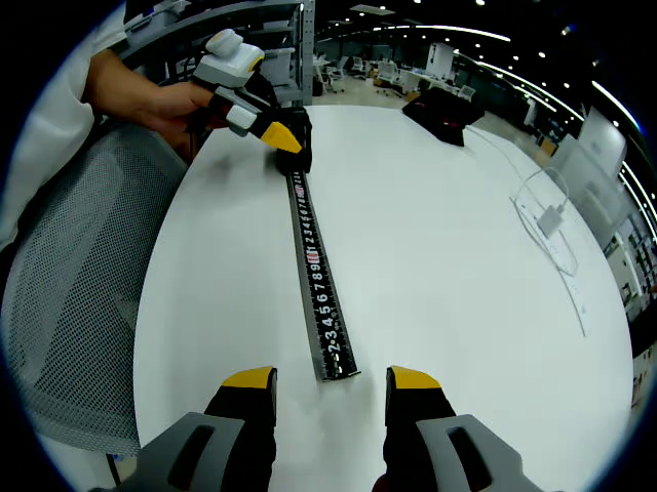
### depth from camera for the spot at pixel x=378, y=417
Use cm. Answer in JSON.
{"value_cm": 12.3}

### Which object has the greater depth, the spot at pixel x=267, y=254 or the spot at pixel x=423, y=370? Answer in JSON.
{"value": "spot at pixel x=267, y=254"}

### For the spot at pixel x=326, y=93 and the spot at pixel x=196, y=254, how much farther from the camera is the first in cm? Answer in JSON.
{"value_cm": 262.3}

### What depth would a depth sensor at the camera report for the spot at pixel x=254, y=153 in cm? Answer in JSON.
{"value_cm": 31.0}

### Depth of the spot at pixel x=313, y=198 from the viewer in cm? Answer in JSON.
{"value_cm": 24.4}

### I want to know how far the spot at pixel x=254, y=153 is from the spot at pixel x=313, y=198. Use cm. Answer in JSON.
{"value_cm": 16.4}

